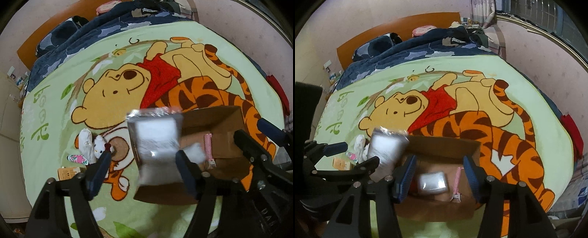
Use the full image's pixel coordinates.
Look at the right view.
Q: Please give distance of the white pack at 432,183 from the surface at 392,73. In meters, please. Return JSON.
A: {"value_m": 0.714}
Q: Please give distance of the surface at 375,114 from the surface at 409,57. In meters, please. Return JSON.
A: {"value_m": 0.649}
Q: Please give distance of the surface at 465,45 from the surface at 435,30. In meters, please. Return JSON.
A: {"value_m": 0.461}
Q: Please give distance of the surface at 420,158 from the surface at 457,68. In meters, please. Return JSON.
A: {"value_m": 0.578}
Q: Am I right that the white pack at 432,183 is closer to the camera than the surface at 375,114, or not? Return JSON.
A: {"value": true}
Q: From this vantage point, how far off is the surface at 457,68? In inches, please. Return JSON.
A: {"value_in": 25.2}
